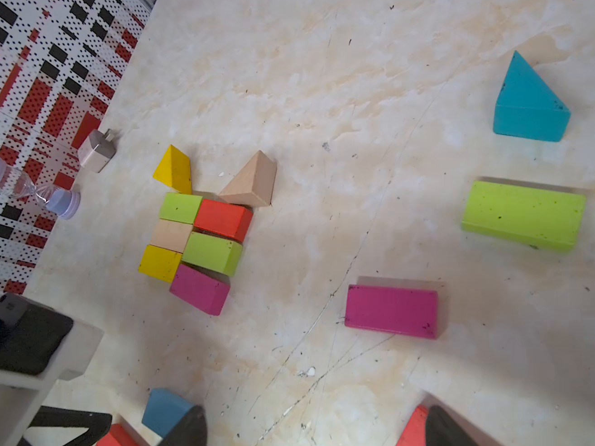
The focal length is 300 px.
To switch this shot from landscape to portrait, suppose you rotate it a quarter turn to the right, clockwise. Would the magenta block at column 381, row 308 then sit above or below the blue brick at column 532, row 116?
Above
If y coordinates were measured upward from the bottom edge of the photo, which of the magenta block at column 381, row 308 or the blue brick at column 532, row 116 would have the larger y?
The blue brick
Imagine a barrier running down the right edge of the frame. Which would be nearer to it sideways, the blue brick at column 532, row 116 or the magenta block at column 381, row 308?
The blue brick
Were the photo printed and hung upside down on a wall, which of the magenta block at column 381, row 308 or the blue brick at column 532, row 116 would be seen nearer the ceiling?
The magenta block
